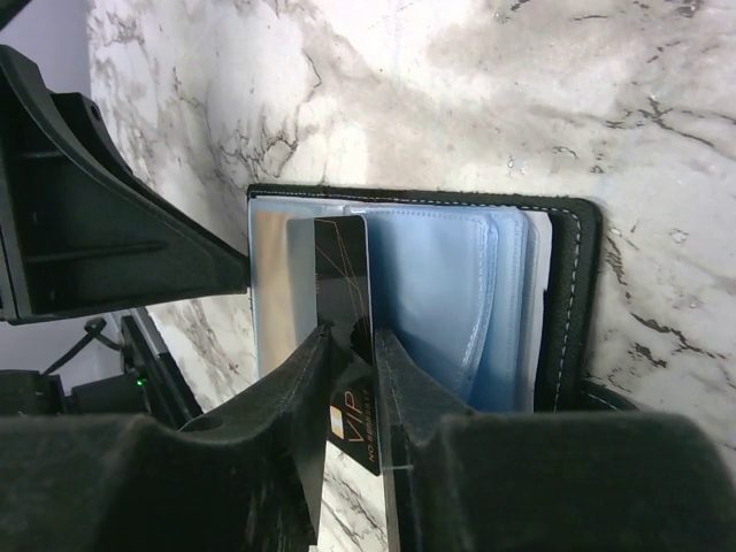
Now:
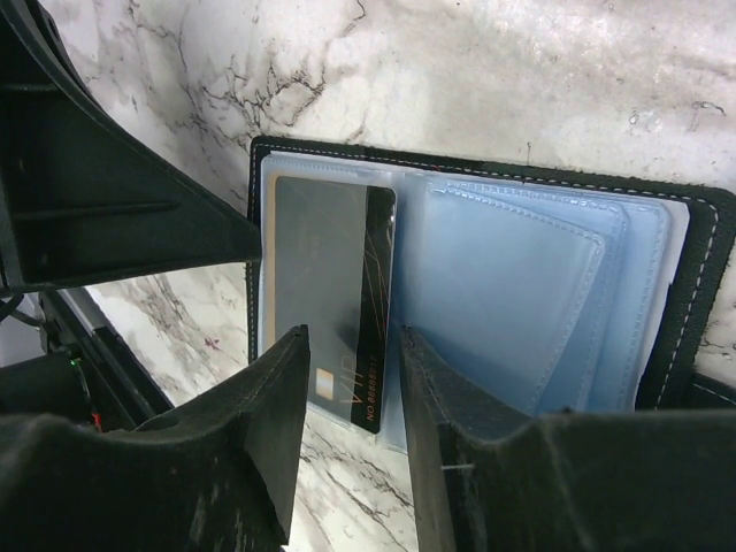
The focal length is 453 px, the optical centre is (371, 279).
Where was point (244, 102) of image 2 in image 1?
[247, 158]
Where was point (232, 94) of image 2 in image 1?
[239, 152]
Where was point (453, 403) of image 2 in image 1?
on the gripper
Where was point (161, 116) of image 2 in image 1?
[195, 171]
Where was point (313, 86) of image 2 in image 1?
[290, 143]
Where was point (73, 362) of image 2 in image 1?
[139, 382]
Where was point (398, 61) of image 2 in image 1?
[344, 120]
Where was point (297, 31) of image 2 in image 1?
[278, 98]
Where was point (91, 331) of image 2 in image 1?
[156, 355]
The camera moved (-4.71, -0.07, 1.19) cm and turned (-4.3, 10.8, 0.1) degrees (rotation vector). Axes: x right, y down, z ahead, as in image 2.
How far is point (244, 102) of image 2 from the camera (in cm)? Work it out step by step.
Same point in image 1: (247, 158)
Lens distortion: small
Corrected for the turn = (247, 158) rotated by (4.3, -10.8, -0.1) degrees = (144, 110)
Shift in x = 144 - 244 = -100 px
Pixels from centre = 144 - 371 = -227 px
Depth = (focal length * move right - pixels from centre * move ahead) / shift = (453 * (-4.71) - (-227) * 1.19) / (-100) = (-2133.63 - (-270.13)) / (-100) = -1863.5 / (-100) = 18.6 cm
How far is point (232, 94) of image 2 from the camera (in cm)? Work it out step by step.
Same point in image 1: (239, 152)
Lens distortion: small
Corrected for the turn = (239, 152) rotated by (4.3, -10.8, -0.1) degrees = (134, 103)
Shift in x = 134 - 232 = -98 px
Pixels from centre = 134 - 371 = -237 px
Depth = (focal length * move right - pixels from centre * move ahead) / shift = (453 * (-4.71) - (-237) * 1.19) / (-98) = (-2133.63 - (-282.03)) / (-98) = -1851.6 / (-98) = 18.9 cm
